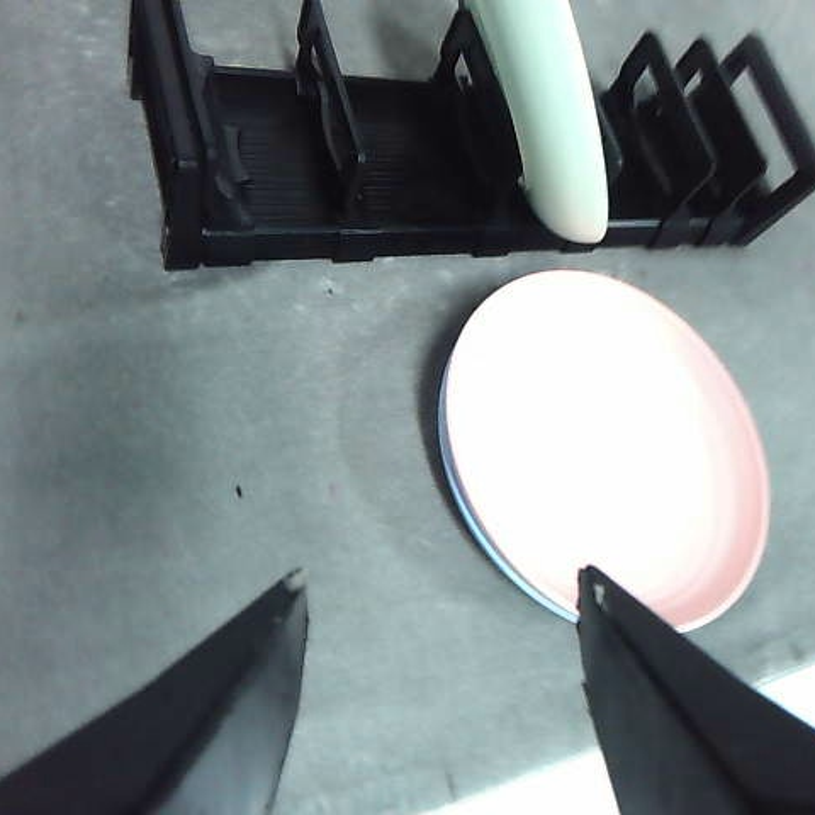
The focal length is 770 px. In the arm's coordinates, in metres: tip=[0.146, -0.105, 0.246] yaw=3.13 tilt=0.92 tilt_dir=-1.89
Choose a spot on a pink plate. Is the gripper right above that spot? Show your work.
Pink plate: pixel (608, 442)
Going straight down, the gripper lands at: (242, 740)
Gap right in the image ≈ 0.184 m
Gap up in the image ≈ 0.161 m
Image right, in the arm's axes = (cos(yaw), sin(yaw)) = (cos(3.13), sin(3.13)) = (-1.000, 0.012)
Image up, in the arm's axes = (-sin(yaw), cos(yaw)) = (-0.012, -1.000)
Move = gap right × image right + gap up × image up = 0.184 × (-1.000, 0.012) + 0.161 × (-0.012, -1.000) = (-0.186, -0.159) m
Target = tip + move = (0.146, -0.105) + (-0.186, -0.159) = (-0.040, -0.264) m
Distance to move = √((-0.186)² + (-0.159)²) = 0.245 m
Lined up (within 0.02 m)? 0.245 ≥ 0.02, so no
